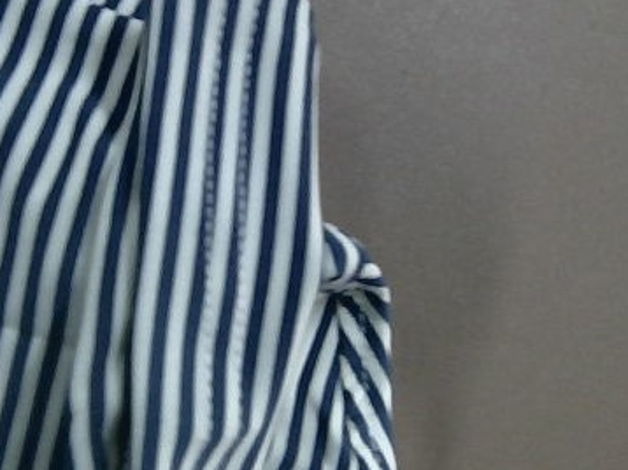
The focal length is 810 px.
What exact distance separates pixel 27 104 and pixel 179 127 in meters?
0.034

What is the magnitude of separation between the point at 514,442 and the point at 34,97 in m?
0.137

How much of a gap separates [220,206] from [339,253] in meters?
0.031

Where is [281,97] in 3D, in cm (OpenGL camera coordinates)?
(-0.6, 2.7, -15.8)

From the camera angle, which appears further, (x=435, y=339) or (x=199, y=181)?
(x=435, y=339)

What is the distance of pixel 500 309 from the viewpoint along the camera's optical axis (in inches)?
7.87

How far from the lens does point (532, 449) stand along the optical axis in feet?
0.666

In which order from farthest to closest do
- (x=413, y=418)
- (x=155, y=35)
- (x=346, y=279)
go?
(x=413, y=418) > (x=346, y=279) > (x=155, y=35)

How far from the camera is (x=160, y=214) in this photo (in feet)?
0.500

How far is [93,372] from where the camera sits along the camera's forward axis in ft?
0.500

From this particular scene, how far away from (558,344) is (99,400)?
11.2cm

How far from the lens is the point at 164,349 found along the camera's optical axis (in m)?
0.151

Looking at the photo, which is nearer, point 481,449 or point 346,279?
point 346,279

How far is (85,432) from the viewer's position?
5.98 inches

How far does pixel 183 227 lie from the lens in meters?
0.153

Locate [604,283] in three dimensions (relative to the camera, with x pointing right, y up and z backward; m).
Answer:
(0.071, -0.012, -0.207)

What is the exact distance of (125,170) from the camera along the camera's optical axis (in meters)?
0.159

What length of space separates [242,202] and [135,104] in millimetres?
31

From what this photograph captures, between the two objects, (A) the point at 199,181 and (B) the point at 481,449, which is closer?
(A) the point at 199,181

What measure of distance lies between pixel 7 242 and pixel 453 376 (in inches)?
4.19

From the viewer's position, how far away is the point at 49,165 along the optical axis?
0.525ft

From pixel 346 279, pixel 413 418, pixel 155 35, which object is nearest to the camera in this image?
pixel 155 35

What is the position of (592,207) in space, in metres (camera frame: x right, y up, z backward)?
(0.068, 0.007, -0.206)
